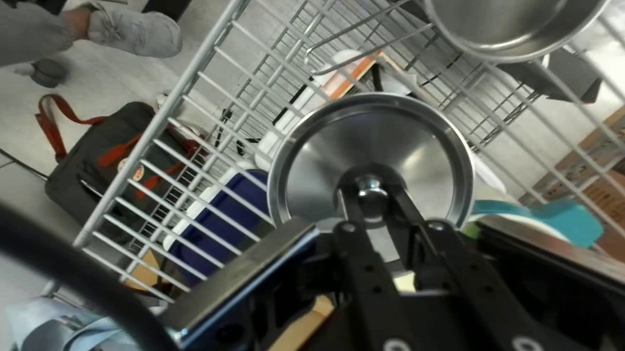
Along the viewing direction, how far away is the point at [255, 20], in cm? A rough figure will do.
88
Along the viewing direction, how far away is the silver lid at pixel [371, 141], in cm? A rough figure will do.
18
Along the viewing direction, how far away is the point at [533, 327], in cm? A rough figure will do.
7
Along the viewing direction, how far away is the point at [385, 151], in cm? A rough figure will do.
18
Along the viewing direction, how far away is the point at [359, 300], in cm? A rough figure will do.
9
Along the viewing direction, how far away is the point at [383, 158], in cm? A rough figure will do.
18
